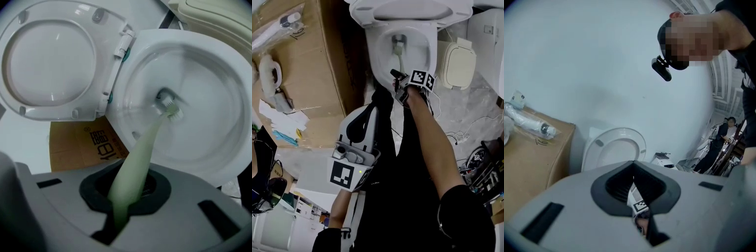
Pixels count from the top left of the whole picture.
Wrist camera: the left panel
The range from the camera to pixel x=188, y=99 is 8.3 inches.
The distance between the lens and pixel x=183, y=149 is 7.5 inches.
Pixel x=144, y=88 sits 10.7 inches from the camera.
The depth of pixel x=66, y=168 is 8.1 inches.
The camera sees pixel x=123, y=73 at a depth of 8.3 inches.
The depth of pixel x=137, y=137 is 10.2 inches.
